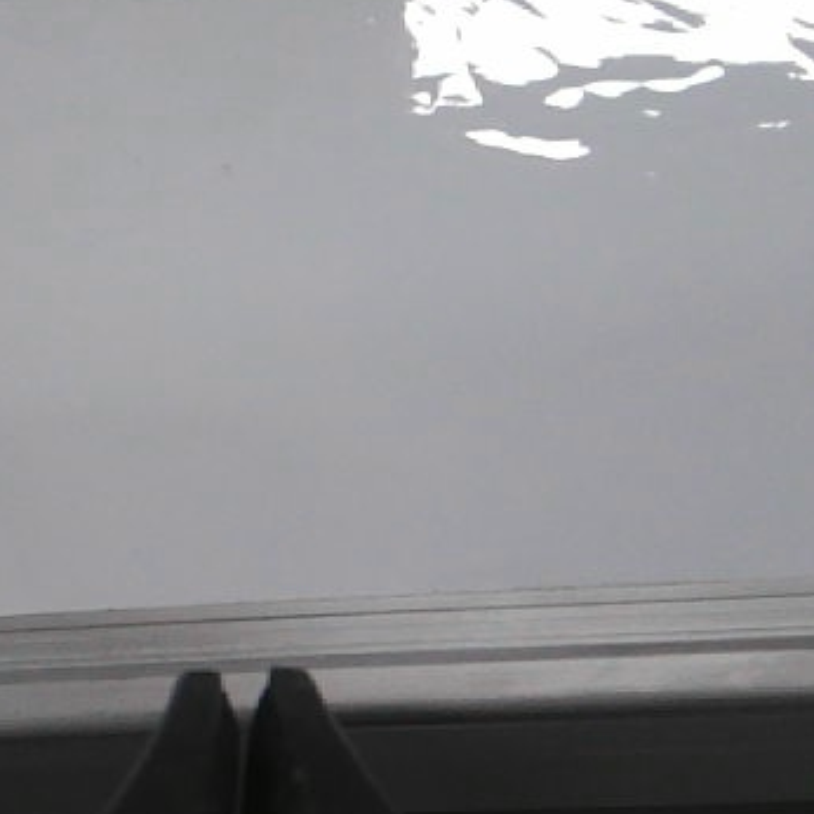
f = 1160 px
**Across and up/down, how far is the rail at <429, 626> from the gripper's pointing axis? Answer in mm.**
33 millimeters right, 29 millimeters down.

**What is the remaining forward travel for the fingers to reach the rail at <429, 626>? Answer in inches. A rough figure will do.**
3 inches.

